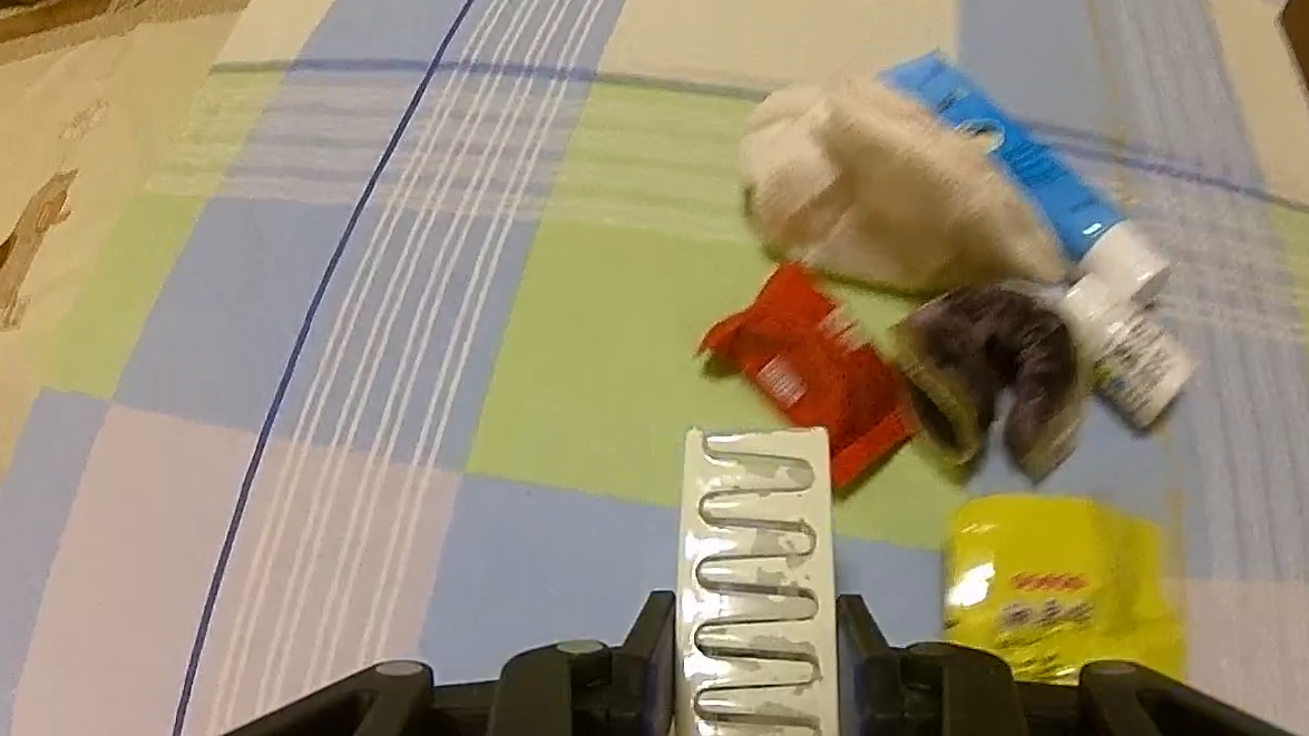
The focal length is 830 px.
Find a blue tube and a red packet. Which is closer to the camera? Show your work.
Blue tube: pixel (1017, 149), depth ≈ 29.4 cm
Red packet: pixel (814, 379), depth ≈ 23.2 cm
Comparison: 23.2 < 29.4
Closer: red packet
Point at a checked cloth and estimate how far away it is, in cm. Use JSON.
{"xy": [447, 261], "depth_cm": 26.7}
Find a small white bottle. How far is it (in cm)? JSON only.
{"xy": [1129, 351], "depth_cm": 23.9}
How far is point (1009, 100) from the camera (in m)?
0.318
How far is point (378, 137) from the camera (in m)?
0.292
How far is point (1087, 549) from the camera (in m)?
0.209
